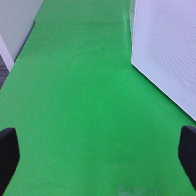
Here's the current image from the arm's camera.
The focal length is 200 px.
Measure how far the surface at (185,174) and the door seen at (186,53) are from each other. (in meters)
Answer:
0.211 m.
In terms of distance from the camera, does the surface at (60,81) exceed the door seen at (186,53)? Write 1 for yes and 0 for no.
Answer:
1
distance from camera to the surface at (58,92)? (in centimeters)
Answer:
49.7 cm.
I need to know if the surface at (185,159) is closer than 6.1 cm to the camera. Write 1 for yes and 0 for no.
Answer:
0
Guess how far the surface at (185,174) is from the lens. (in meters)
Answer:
0.354 m.
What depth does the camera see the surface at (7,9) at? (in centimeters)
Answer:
56.0 cm.
